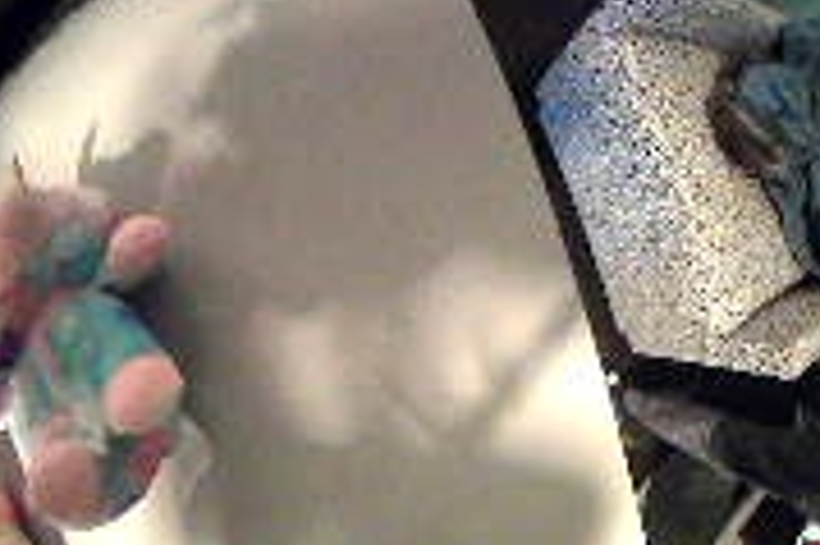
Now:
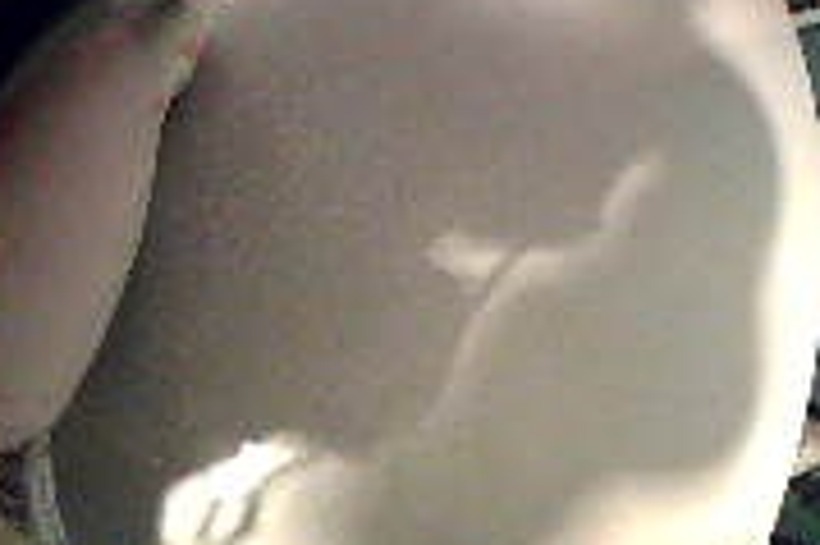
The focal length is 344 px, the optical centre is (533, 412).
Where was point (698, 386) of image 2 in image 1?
[321, 509]
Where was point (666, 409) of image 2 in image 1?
[298, 543]
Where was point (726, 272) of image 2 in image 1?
[276, 387]
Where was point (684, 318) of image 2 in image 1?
[255, 468]
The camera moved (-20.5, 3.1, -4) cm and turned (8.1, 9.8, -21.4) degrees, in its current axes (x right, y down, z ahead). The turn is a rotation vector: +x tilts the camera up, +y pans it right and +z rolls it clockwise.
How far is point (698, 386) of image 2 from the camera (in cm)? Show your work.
Same point in image 1: (321, 509)
Lens distortion: too large to triangulate
Estimated depth ~ 15.2 cm
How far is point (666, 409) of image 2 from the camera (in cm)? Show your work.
Same point in image 1: (298, 543)
Lens distortion: too large to triangulate
Estimated depth ~ 14.6 cm
